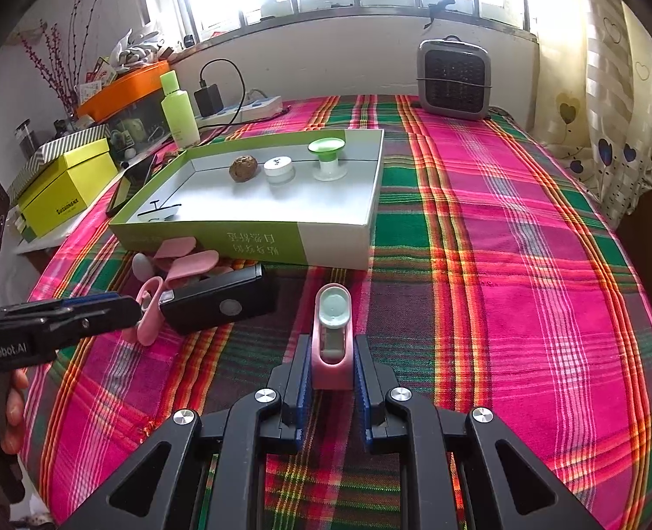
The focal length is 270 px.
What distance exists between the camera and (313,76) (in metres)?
0.527

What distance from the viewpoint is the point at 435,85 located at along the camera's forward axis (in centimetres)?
32.0

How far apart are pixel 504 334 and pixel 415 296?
0.056 m

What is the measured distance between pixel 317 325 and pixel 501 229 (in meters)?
0.155

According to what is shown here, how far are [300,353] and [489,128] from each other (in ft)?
1.392

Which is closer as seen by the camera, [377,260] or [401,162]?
[377,260]

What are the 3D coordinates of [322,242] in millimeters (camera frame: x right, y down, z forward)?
(-2, -12, 151)

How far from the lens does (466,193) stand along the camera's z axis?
20.3cm

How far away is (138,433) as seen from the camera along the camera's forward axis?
103 millimetres

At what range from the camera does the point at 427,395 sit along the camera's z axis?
107 mm

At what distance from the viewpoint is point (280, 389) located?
3.25 inches

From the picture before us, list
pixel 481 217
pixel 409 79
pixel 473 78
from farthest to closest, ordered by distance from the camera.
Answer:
1. pixel 409 79
2. pixel 473 78
3. pixel 481 217

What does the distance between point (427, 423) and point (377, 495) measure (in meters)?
0.054

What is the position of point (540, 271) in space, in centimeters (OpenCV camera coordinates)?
(14.5, 0.2, 13.9)

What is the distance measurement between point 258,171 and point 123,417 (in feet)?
0.845

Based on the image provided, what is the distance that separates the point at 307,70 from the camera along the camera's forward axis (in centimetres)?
51.7

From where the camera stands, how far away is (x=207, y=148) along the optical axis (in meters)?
0.279

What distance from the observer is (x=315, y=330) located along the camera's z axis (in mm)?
116

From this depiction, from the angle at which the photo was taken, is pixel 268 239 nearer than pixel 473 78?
Yes

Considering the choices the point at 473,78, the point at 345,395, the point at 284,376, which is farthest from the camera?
the point at 473,78

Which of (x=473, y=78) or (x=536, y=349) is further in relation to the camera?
(x=473, y=78)

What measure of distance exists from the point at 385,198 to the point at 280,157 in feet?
0.364

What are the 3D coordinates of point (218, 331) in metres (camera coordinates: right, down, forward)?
(-0.064, 0.039, 0.147)
